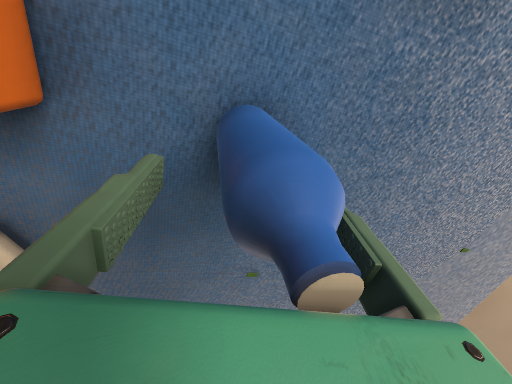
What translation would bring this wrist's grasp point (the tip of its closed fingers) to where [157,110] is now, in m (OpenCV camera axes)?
(-0.074, -0.065, 0.033)

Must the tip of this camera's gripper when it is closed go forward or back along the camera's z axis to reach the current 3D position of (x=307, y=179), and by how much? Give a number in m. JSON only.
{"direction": "back", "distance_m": 0.068}

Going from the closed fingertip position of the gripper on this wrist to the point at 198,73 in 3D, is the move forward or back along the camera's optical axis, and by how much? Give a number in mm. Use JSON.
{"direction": "forward", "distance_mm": 25}

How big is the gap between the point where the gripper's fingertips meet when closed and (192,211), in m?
0.110

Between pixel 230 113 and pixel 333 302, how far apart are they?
0.156 metres

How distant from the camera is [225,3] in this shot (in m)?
0.153

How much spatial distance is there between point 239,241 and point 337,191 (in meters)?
0.045

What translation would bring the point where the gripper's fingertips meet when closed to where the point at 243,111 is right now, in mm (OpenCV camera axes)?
(-2, -58, 17)

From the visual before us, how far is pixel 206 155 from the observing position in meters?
0.206

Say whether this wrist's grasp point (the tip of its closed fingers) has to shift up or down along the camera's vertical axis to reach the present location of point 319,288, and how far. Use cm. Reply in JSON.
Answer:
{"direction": "down", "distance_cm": 2.9}

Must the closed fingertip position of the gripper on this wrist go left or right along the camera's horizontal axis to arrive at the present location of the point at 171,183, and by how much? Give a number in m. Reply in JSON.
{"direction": "left", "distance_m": 0.076}

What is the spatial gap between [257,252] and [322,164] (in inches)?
1.72

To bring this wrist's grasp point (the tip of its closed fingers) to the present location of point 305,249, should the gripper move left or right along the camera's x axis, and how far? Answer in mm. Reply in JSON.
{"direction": "right", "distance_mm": 23}

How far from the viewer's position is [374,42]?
7.22 inches

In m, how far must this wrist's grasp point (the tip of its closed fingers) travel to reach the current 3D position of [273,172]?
0.069

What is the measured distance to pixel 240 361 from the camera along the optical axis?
3.7 cm

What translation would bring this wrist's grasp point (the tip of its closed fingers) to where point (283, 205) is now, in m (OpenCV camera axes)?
(0.018, 0.008, -0.071)

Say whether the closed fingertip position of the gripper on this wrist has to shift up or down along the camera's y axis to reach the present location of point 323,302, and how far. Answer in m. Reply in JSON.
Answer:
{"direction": "down", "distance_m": 0.035}

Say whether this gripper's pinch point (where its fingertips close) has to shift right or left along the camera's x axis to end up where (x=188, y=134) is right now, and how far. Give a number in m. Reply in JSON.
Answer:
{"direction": "left", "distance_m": 0.053}

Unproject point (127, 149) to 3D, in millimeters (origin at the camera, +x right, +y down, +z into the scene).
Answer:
(-114, -38, 190)
